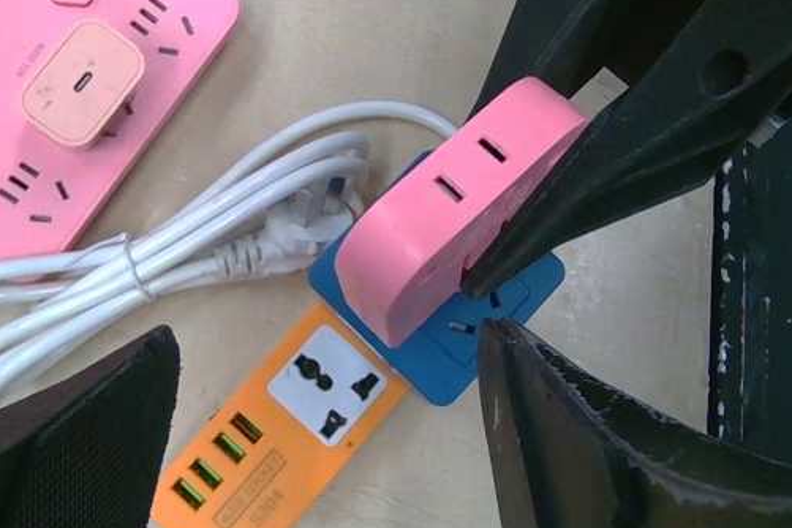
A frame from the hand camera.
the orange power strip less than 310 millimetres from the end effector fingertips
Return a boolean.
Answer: True
